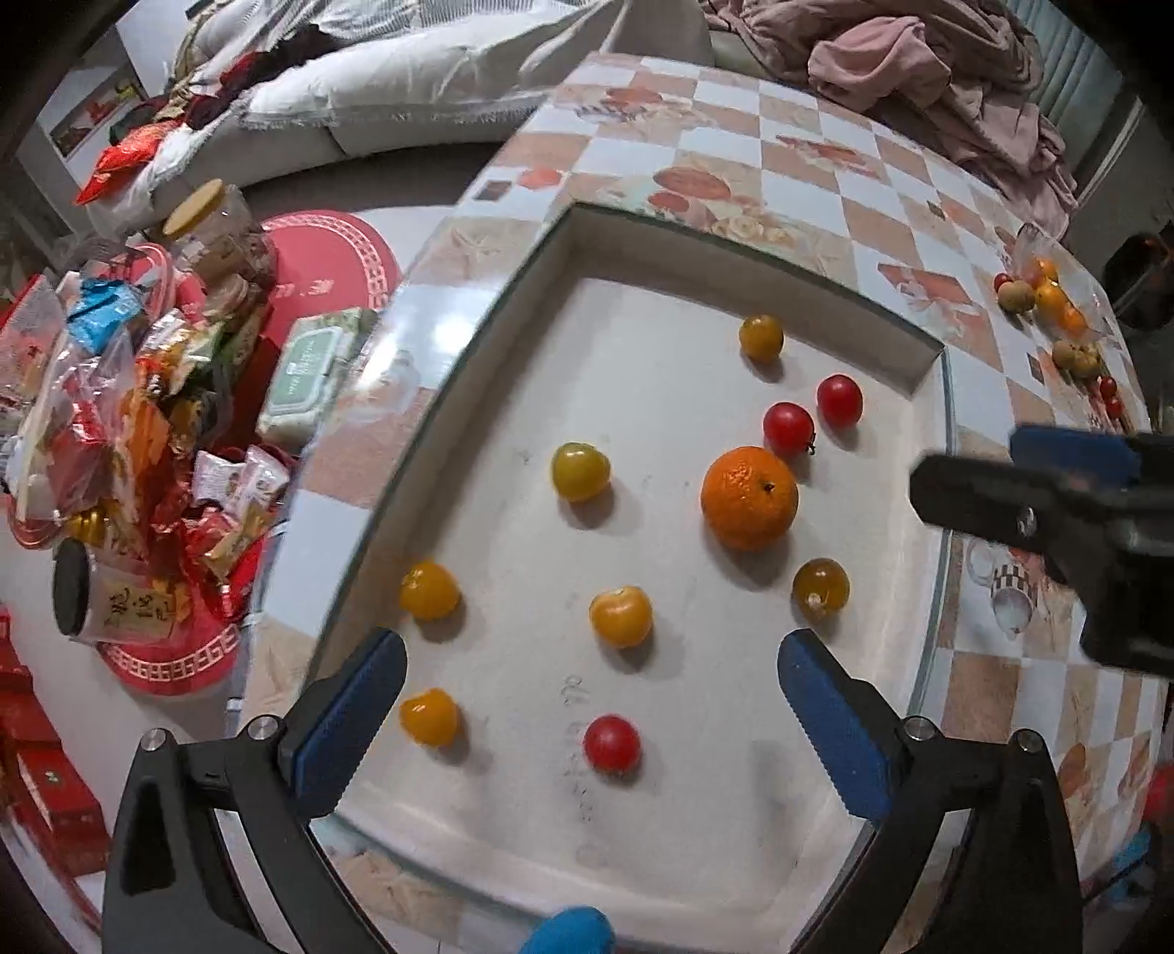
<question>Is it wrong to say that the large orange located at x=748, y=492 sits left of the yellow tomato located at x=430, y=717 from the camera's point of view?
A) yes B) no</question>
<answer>A</answer>
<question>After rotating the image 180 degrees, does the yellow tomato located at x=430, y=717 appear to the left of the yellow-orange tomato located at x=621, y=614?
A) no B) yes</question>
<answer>A</answer>
